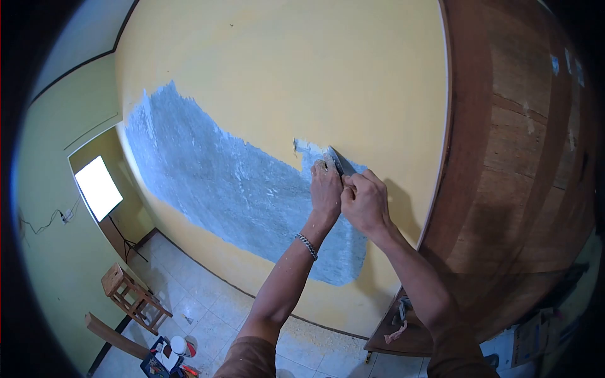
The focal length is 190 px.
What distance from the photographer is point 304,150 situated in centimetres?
49.3

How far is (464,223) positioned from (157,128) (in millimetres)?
1383

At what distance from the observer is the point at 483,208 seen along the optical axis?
26.6cm

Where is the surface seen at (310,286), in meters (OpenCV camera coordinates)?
(-0.015, 0.496, 0.919)

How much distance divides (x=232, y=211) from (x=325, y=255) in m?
0.455

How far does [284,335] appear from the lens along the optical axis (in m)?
1.310

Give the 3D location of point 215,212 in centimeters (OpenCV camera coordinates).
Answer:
(-51.5, 11.5, 92.4)

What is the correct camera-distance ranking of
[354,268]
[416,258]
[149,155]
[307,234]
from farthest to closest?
1. [149,155]
2. [354,268]
3. [307,234]
4. [416,258]

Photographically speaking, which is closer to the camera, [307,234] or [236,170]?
[307,234]

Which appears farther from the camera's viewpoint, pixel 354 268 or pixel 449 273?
pixel 354 268

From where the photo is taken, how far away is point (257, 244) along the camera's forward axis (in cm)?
89.4

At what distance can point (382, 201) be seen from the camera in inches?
12.06

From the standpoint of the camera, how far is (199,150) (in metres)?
0.703

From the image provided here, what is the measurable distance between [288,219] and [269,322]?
16.52 inches

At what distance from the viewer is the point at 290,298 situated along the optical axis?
312 mm

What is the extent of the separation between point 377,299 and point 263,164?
749 mm

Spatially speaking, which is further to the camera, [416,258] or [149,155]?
[149,155]

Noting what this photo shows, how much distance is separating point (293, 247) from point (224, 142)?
46.2 cm

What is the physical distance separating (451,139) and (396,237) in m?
0.187

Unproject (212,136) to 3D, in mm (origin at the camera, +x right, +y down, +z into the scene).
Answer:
(-369, -199, 621)

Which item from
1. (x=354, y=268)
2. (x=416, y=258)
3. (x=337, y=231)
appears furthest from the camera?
(x=354, y=268)

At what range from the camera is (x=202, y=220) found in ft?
3.505

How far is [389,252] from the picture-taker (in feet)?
0.955
